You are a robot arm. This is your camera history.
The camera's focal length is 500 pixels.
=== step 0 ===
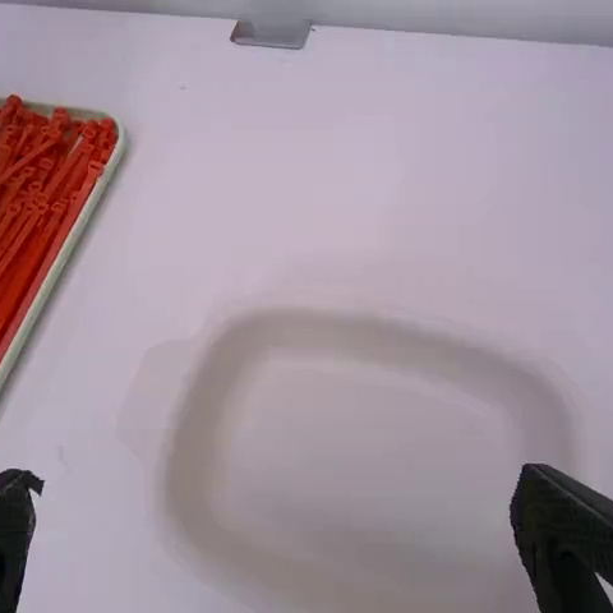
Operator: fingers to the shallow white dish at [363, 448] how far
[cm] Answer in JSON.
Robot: {"result_cm": 17.7}
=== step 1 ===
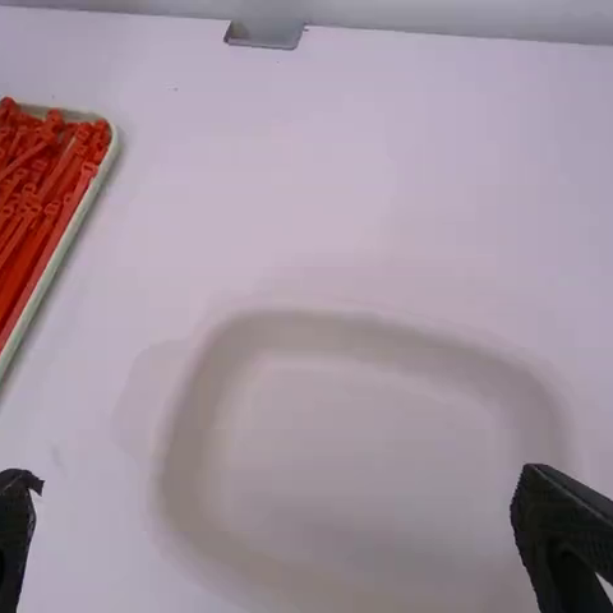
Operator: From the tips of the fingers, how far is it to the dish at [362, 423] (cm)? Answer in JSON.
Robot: {"result_cm": 18.2}
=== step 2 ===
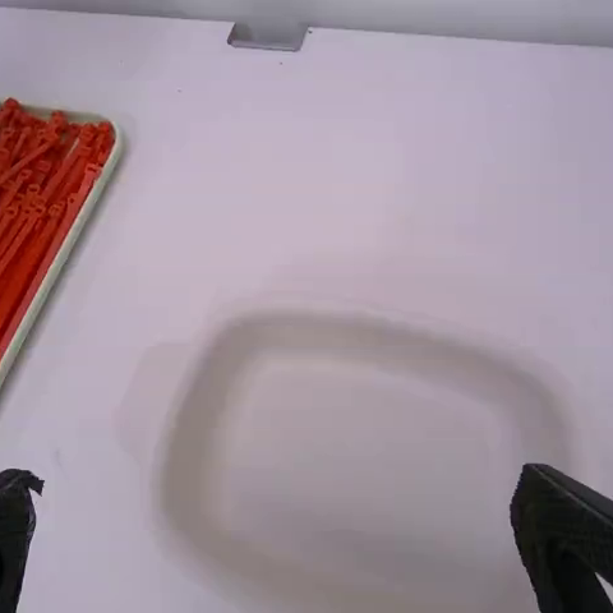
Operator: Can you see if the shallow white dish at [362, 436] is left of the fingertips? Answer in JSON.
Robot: {"result": false}
